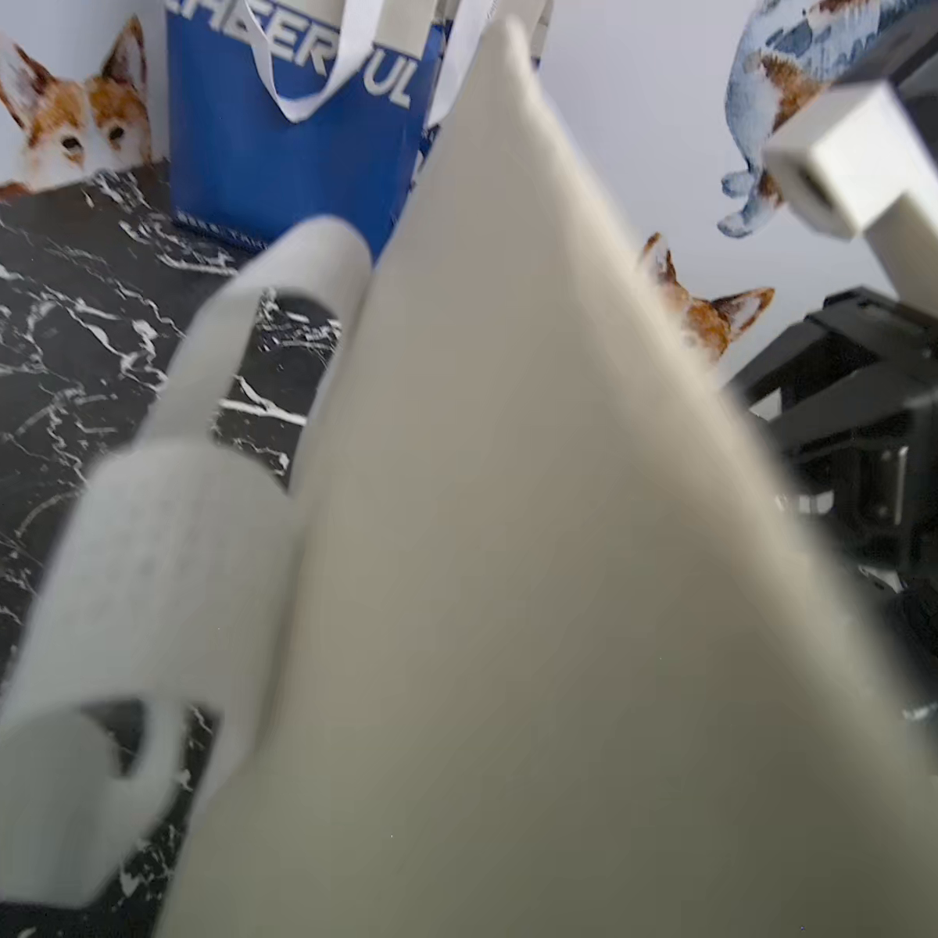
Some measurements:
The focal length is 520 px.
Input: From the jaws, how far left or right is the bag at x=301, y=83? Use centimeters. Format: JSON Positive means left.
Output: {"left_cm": 12.0}
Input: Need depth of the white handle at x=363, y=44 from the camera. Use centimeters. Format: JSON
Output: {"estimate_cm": 37.1}
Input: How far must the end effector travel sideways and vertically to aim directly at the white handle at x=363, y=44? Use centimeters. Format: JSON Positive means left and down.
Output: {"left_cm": 7.1, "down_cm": -16.6}
